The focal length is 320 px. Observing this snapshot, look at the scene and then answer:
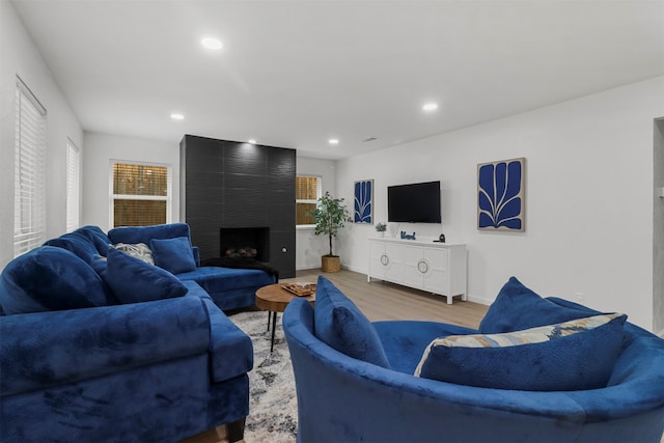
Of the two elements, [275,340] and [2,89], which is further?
[275,340]

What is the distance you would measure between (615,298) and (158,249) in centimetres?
476

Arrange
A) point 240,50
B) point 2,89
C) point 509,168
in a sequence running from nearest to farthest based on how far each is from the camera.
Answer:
point 2,89 < point 240,50 < point 509,168

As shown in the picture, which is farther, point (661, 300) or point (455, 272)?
point (455, 272)

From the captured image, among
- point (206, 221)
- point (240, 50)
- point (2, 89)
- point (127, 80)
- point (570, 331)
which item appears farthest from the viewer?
point (206, 221)

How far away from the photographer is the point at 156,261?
11.8 feet

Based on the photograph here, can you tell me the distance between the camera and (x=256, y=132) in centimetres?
480

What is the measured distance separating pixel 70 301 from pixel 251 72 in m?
2.21

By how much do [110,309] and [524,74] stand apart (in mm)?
3426

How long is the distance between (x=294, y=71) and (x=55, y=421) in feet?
8.86

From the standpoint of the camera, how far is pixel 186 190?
491 cm

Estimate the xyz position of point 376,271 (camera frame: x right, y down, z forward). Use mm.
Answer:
(751, 848, 5473)

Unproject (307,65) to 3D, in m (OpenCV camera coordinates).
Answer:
(-0.20, -1.30, 2.69)

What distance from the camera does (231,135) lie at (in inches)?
195

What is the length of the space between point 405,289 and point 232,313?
8.68ft

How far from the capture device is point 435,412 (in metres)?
0.72

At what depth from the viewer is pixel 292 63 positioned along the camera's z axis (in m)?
2.66

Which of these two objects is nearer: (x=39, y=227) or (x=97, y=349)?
(x=97, y=349)

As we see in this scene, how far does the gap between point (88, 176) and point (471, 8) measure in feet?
17.8

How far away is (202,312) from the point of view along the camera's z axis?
154cm

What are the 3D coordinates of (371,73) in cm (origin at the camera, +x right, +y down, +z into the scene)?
(35, -129, 280)

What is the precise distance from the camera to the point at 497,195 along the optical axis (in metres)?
4.04

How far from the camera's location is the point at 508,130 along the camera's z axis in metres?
3.95
